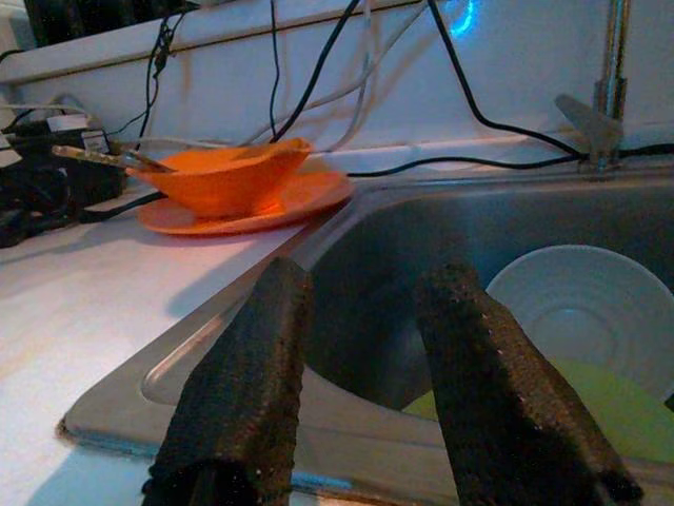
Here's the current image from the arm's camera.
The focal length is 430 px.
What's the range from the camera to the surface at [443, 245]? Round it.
around 18 in
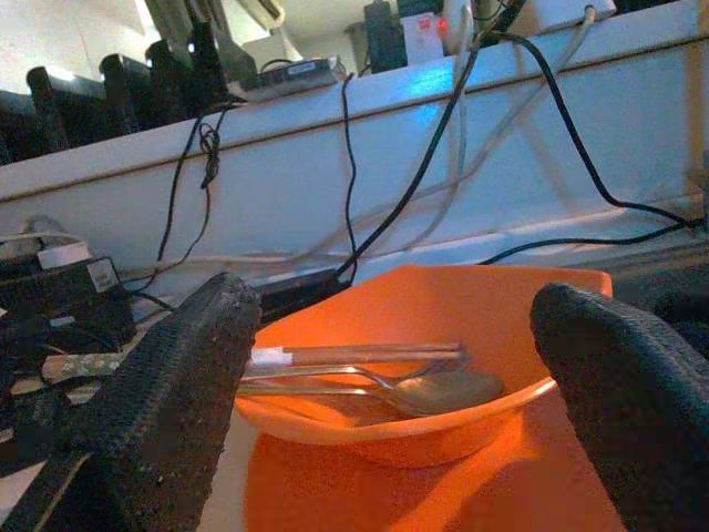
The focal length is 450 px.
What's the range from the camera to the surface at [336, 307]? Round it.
around 12 in
